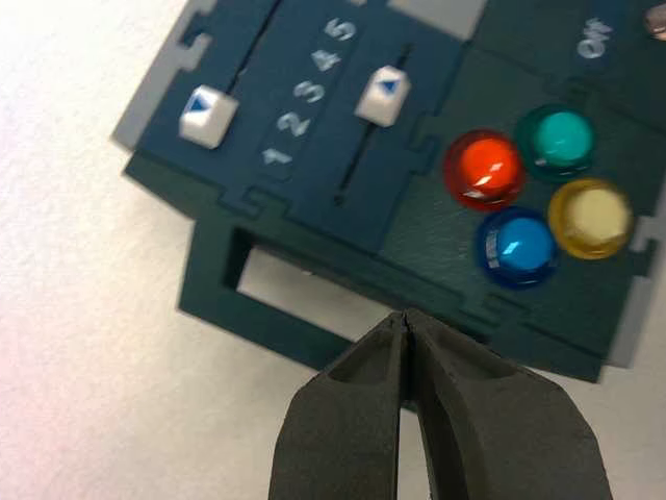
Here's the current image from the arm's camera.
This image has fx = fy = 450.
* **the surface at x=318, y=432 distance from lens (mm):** 72
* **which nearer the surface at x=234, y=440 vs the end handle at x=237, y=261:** end handle at x=237, y=261
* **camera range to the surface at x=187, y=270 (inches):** 6.7
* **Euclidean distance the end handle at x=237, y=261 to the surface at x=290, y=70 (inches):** 3.1
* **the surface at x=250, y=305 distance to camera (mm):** 168
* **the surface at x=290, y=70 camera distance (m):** 0.182
